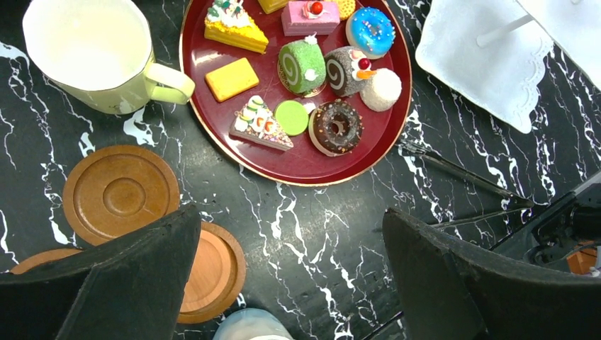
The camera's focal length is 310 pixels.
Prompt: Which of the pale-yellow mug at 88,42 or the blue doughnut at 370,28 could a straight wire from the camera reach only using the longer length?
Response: the blue doughnut

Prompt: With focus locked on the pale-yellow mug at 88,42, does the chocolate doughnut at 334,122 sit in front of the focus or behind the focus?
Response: behind the focus

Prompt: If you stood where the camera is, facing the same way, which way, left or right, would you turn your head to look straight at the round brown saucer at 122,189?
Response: left

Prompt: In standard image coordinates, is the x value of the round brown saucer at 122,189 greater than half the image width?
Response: no

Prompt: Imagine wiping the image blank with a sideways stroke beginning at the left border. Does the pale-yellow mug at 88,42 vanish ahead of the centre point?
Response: yes

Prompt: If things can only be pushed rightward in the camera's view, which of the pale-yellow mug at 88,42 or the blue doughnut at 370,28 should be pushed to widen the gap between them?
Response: the blue doughnut

